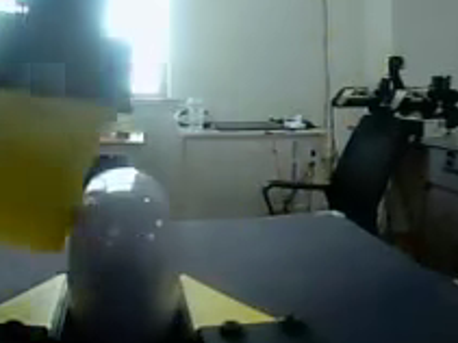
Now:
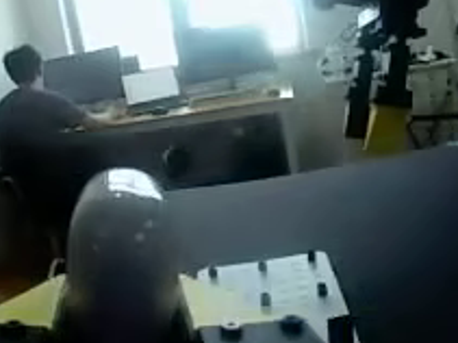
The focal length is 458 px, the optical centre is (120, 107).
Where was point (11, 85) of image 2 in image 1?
out of view
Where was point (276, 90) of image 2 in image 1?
[126, 133]
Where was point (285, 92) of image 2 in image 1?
[135, 136]
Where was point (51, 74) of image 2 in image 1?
out of view
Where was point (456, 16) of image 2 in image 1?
[333, 88]
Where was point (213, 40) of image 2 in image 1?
hidden
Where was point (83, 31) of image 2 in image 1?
out of view
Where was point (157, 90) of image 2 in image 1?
hidden
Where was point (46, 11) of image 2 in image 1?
out of view
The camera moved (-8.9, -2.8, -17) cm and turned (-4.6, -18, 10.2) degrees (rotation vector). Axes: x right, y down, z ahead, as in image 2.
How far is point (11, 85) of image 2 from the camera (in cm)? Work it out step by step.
Same point in image 1: out of view, so can't triangulate
Estimated depth ≈ 307.3 cm
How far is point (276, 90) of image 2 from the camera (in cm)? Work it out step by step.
Same point in image 1: (126, 133)
Lens distortion: too large to triangulate
Estimated depth ≈ 230.4 cm
